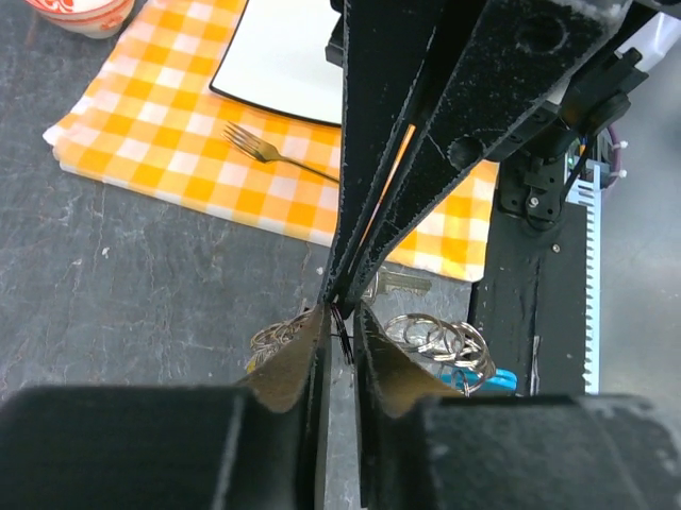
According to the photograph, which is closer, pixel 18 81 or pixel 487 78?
pixel 487 78

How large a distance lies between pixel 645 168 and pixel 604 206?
0.274 feet

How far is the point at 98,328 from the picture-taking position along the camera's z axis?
1.198 ft

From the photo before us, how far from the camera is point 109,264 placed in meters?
0.39

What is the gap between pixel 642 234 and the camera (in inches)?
17.89

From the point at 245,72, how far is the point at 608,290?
44.7 cm

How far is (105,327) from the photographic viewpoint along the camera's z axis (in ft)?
1.20

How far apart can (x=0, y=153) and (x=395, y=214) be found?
472 mm

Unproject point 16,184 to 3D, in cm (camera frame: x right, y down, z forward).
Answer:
(-32.2, -7.0, 40.3)

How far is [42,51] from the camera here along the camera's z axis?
0.46 metres

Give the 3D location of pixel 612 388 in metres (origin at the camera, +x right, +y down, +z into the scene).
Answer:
(0.253, 0.126, 0.393)

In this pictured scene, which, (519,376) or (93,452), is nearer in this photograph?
(93,452)

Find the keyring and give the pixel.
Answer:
[436, 339]

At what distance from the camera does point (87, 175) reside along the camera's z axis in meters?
0.40

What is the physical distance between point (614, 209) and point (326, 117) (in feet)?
1.10

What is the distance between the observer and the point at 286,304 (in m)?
0.39

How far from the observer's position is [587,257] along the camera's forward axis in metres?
0.44

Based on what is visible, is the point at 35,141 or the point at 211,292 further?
the point at 35,141
